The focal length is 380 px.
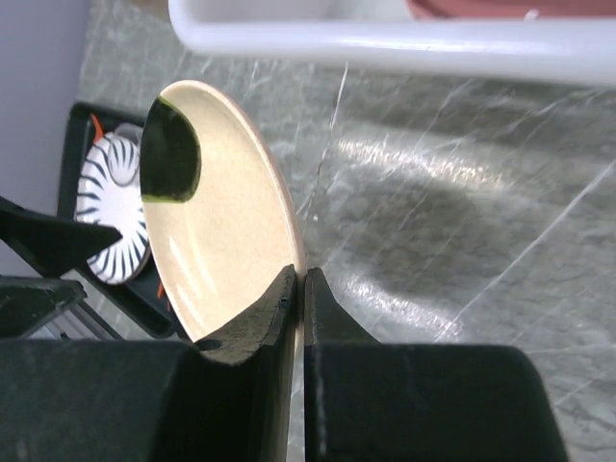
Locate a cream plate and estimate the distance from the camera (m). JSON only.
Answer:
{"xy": [226, 218], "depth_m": 0.199}

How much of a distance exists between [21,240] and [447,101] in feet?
1.135

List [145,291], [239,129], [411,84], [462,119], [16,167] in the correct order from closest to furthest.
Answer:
1. [239,129]
2. [462,119]
3. [411,84]
4. [145,291]
5. [16,167]

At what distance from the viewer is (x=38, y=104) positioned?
1.948 ft

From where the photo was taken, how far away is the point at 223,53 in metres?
0.227

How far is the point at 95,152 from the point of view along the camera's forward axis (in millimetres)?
529

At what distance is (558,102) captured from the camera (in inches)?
9.03

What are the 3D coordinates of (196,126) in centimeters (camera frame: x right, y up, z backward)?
(-5.9, 5.1, -18.6)

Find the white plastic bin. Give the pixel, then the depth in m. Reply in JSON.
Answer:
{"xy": [385, 44], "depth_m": 0.160}

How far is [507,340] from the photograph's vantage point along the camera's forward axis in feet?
0.802

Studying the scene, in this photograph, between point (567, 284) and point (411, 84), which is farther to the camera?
point (411, 84)

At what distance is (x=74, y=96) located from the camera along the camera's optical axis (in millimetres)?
628

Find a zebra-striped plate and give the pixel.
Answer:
[111, 220]

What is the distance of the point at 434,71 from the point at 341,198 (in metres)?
0.169

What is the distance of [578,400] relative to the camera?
0.222 meters

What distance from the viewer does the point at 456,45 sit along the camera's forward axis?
143mm

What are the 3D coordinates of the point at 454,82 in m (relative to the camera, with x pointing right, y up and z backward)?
(0.098, 0.103, -0.265)

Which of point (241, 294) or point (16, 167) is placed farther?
point (16, 167)

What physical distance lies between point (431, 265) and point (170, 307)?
0.314 meters

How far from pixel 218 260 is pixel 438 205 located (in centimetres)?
15.9
